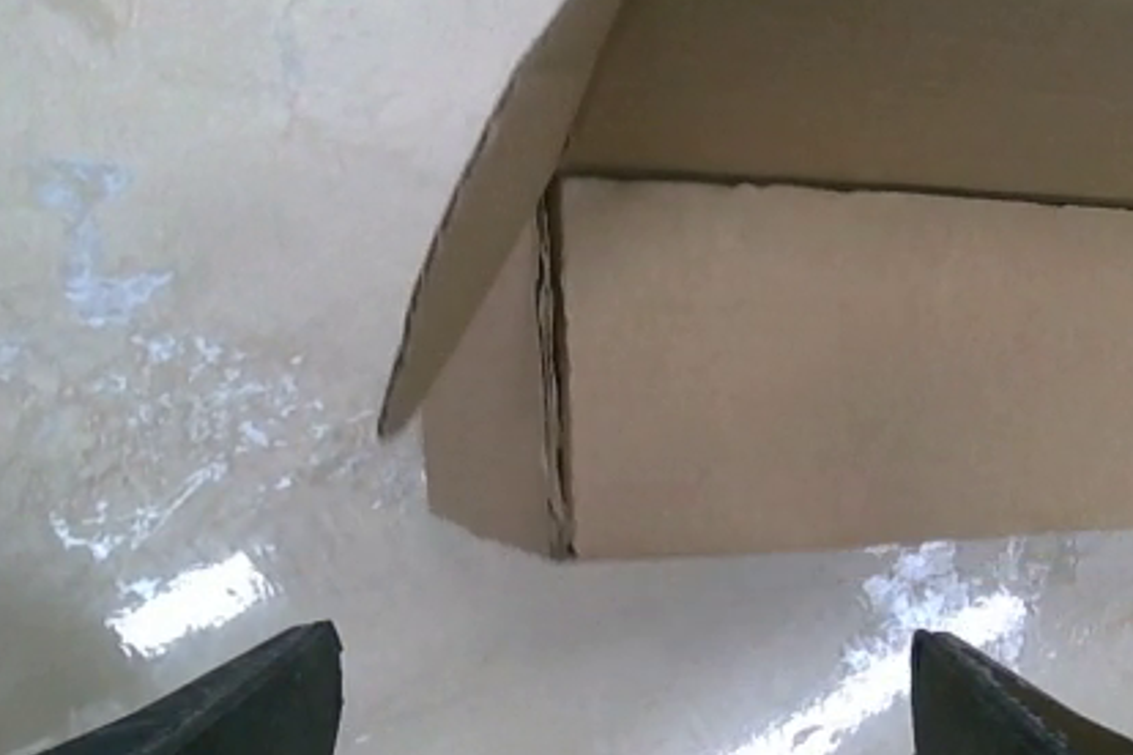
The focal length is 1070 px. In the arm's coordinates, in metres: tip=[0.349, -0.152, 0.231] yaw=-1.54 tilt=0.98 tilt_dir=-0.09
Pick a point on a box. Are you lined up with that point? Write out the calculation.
Box: at (836, 247)
Spot straight below the gripper: (527, 624)
Error right in the picture ≈ 0.038 m
Error up in the picture ≈ 0.066 m
Picture right, in the arm's axes = (cos(yaw), sin(yaw)) = (cos(-1.54), sin(-1.54)) = (0.031, -1.000)
Picture up, in the arm's axes = (-sin(yaw), cos(yaw)) = (1.000, 0.031)
Move = error right × picture right + error up × picture up = 0.038 × (0.031, -1.000) + 0.066 × (1.000, 0.031) = (0.067, -0.036) m
Goal = tip + move = (0.349, -0.152) + (0.067, -0.036) = (0.416, -0.188) m
Length of the move = √(0.067² + (-0.036)²) = 0.076 m
Lined up (within 0.02 m)? 0.076 ≥ 0.02, so no
